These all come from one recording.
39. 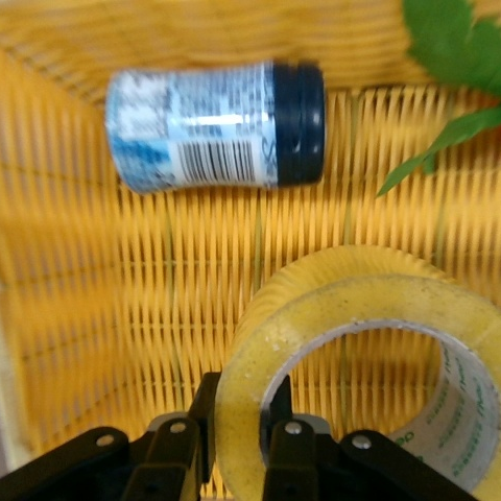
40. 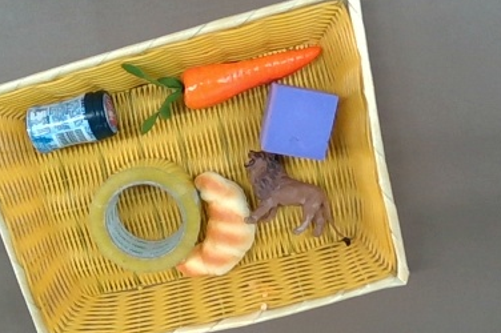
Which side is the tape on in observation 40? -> Left.
